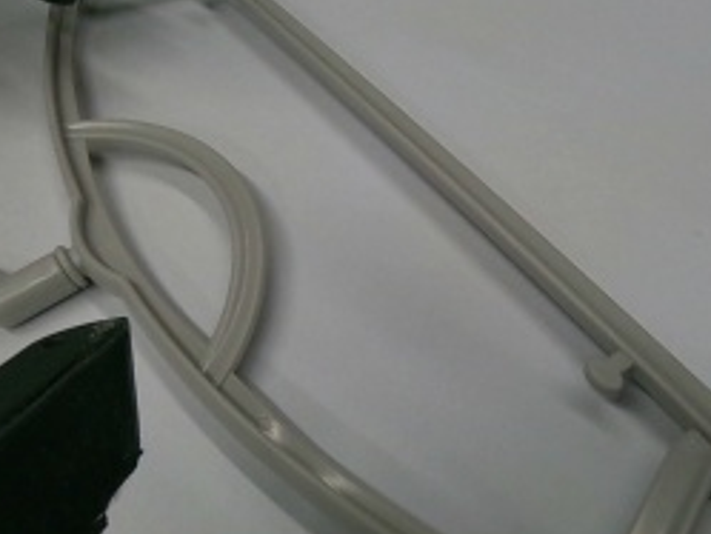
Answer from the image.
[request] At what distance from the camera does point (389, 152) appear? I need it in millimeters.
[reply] 210 mm
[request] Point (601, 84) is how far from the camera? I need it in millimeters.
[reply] 220 mm
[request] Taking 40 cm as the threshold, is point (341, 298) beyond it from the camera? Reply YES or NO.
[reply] NO
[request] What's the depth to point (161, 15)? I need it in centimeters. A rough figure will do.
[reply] 28 cm
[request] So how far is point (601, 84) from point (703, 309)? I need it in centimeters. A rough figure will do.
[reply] 10 cm
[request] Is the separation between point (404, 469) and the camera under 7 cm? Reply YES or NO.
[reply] NO
